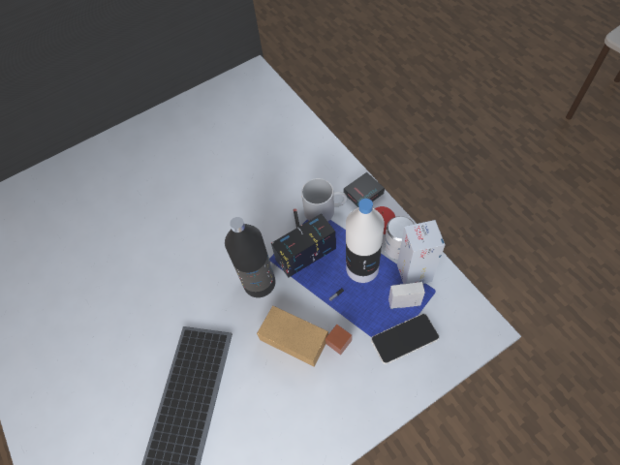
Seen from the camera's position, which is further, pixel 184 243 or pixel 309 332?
pixel 184 243

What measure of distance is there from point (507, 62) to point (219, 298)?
213.7 cm

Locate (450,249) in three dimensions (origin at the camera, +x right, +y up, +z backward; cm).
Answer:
(59.8, -7.2, -208.4)

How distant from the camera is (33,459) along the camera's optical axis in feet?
3.731

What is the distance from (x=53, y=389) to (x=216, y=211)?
62.3cm

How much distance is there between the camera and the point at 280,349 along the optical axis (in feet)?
3.991

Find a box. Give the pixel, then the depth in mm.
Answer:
[419,252], 1124 mm

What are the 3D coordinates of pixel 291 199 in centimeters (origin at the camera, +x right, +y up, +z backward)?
(-5.6, 9.9, -145.6)

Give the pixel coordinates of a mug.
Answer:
[320,195]

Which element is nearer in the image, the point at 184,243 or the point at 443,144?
the point at 184,243

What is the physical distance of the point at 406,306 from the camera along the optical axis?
125.6 cm

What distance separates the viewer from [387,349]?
120.1cm

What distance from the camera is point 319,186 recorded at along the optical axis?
139.2cm

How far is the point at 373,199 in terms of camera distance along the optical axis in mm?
1421

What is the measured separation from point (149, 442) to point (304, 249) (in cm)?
57.8

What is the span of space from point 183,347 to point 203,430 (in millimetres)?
209

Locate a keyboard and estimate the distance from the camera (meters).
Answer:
(188, 398), 1.166 meters

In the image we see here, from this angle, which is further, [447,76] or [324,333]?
[447,76]

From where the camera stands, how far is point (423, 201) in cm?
221.3

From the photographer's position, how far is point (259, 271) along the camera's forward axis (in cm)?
118.2
